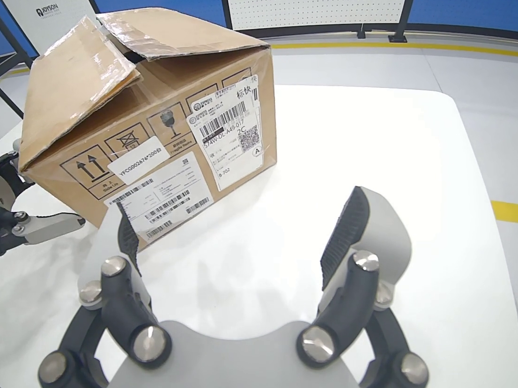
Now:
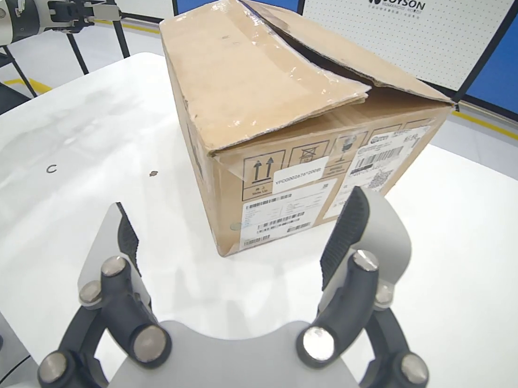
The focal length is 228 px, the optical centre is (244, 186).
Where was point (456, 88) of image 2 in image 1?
[397, 20]
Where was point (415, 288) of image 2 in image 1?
[318, 223]
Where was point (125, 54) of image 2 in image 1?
hidden
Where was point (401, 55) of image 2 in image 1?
[334, 6]
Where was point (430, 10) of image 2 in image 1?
out of view
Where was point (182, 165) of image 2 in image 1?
hidden
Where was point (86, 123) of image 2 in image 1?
hidden
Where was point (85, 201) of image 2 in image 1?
hidden
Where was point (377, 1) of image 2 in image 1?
out of view
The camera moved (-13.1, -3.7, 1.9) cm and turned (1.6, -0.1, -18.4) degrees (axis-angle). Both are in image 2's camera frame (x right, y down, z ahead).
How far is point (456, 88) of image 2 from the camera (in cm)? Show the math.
Same point in image 1: (397, 20)
Lens distortion: too large to triangulate
Depth by eye ≈ 176.4 cm
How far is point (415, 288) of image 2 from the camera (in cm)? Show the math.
Same point in image 1: (318, 223)
Lens distortion: too large to triangulate
Depth by eye ≈ 26.0 cm
